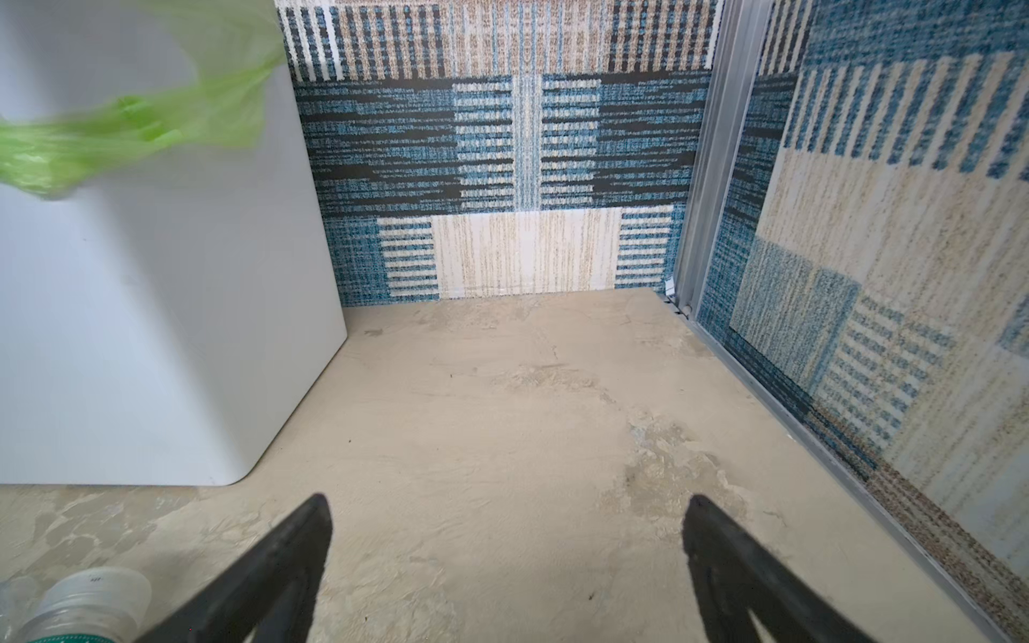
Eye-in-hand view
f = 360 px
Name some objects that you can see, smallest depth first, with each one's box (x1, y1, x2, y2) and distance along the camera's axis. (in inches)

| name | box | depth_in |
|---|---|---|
| white trash bin | [0, 0, 346, 485] | 7.9 |
| green plastic bag | [0, 0, 285, 197] | 9.4 |

